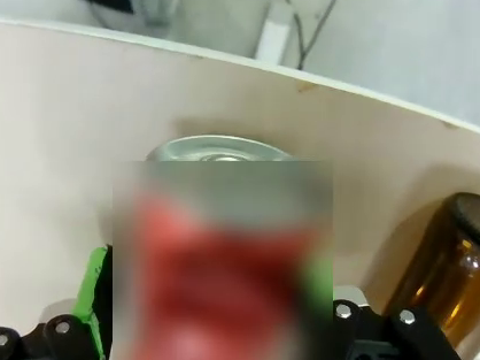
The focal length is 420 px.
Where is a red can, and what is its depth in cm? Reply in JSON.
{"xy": [217, 150], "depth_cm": 13.3}
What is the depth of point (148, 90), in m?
0.133
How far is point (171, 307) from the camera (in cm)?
9.7
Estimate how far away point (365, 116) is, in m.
0.132
